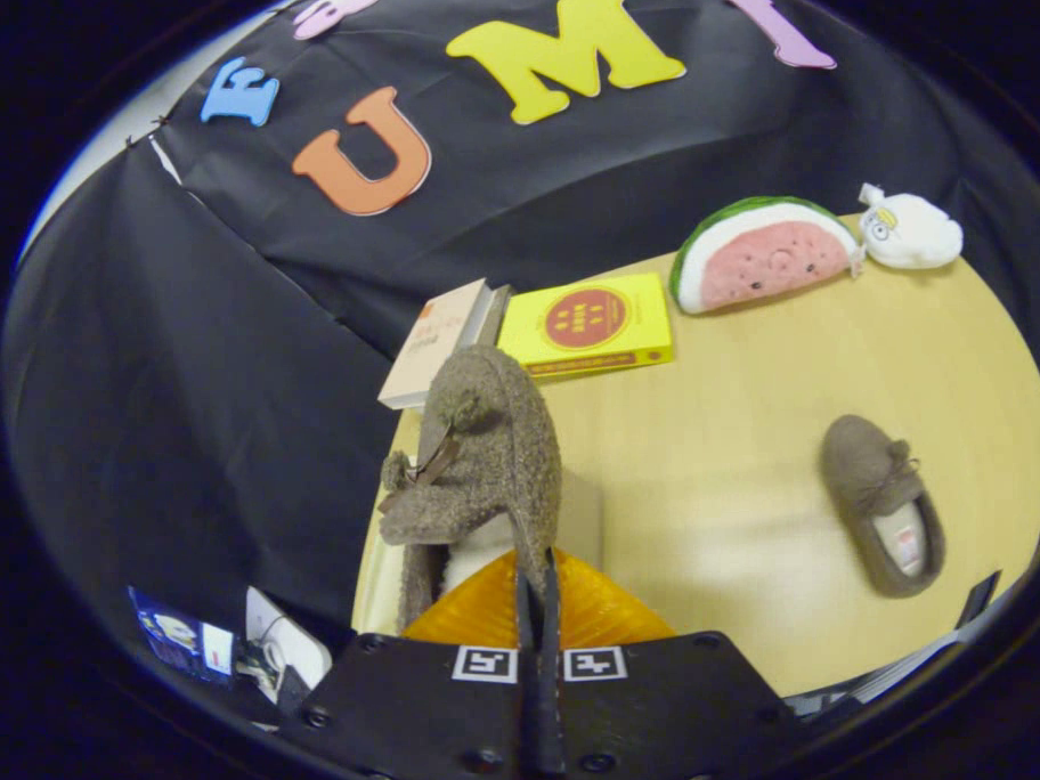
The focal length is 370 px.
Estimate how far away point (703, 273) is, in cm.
45.0
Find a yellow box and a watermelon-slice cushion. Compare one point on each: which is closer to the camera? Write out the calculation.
Yellow box: pixel (591, 325), depth ≈ 52.9 cm
Watermelon-slice cushion: pixel (769, 245), depth ≈ 39.2 cm
Compare the depths: 39.2 < 52.9
Answer: watermelon-slice cushion
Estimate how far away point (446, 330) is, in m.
0.62
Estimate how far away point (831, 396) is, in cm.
34.1
